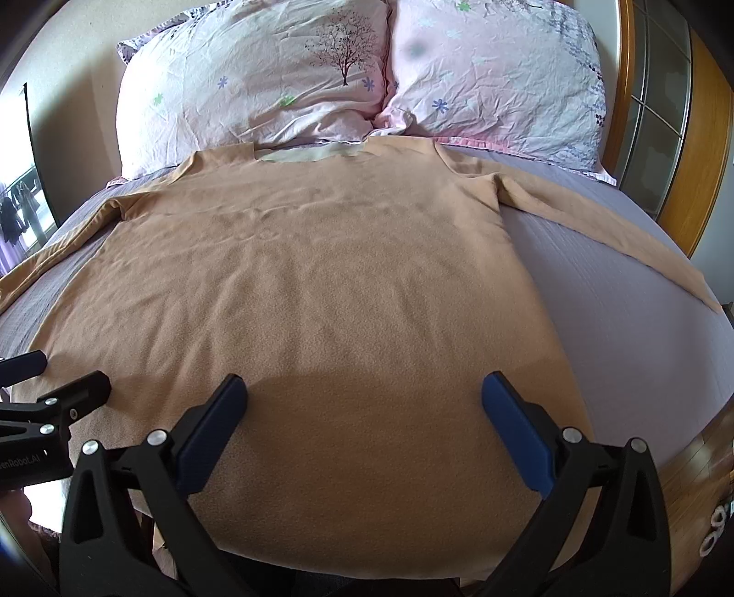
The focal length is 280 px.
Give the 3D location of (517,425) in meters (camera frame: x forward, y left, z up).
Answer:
(0.073, -0.046, -0.039)

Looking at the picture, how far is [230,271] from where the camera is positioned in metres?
0.143

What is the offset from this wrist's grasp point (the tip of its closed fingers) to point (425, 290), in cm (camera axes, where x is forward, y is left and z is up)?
(0.6, -2.7, 4.1)

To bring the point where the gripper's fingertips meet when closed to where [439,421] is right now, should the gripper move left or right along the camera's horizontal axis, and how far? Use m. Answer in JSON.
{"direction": "right", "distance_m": 0.025}

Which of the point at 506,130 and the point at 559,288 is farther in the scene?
the point at 506,130

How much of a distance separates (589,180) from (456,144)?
29.8 centimetres

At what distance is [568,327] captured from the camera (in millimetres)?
151

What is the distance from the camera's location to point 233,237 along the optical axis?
16.5 centimetres

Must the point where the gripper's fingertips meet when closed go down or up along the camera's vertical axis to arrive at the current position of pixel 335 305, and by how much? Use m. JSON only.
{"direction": "up", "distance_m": 0.034}

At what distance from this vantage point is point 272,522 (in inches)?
2.70

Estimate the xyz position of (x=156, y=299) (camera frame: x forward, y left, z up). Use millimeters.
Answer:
(129, 121, 0)

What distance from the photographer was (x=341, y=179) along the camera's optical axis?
21.1 cm

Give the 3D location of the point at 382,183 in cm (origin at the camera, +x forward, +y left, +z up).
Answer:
(20.4, -1.1, 8.9)

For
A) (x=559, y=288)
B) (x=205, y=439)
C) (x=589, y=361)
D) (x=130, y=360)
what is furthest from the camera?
(x=559, y=288)

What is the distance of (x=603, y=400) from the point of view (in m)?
0.113

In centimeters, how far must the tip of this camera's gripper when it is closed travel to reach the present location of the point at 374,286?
4.4

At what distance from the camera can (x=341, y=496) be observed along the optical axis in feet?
0.254

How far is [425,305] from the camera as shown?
130 millimetres

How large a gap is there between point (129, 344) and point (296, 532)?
0.397 feet

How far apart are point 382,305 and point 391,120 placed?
43.3 centimetres

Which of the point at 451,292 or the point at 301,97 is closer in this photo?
the point at 451,292

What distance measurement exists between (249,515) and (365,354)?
0.078 metres

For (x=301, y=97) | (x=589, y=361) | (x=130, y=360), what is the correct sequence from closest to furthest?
(x=130, y=360)
(x=589, y=361)
(x=301, y=97)

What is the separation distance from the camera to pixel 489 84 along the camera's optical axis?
0.342m

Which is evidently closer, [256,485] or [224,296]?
[256,485]

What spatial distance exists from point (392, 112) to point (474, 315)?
43.7 centimetres

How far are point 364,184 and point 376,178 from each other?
0.013 metres
